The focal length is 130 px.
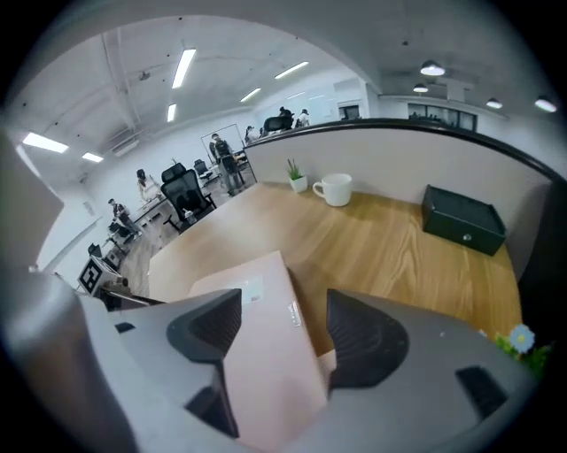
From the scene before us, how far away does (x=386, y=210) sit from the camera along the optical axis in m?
0.36

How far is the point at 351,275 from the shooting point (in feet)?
0.81

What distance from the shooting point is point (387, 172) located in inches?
13.94

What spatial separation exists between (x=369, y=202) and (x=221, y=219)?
2.017 feet

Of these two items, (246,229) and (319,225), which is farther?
(246,229)

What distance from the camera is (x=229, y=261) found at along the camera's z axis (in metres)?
0.37

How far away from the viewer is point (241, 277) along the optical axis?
0.806 ft

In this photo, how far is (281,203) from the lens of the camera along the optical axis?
1.829 feet

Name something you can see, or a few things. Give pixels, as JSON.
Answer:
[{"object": "pink folder", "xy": [261, 355]}]

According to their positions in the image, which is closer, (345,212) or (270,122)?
(345,212)

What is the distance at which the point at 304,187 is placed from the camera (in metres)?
0.58

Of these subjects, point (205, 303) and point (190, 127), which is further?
point (190, 127)

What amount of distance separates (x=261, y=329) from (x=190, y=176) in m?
1.94

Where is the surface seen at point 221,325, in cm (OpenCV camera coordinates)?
(-3.6, 6.0, 6.3)

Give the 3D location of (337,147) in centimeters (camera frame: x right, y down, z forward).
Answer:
(19.2, -27.1, 41.9)

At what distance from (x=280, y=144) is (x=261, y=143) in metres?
0.14

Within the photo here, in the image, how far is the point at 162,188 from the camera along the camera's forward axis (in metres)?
1.35

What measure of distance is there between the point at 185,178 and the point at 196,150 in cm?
436.6
